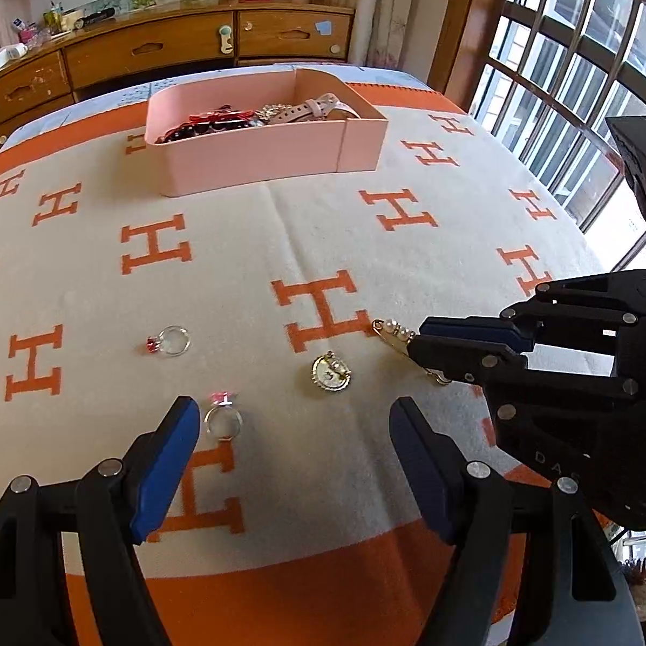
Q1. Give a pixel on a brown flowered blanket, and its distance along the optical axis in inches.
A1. Not in the image

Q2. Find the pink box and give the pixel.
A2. column 271, row 154

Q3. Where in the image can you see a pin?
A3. column 393, row 330

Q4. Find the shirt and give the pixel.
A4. Not in this picture

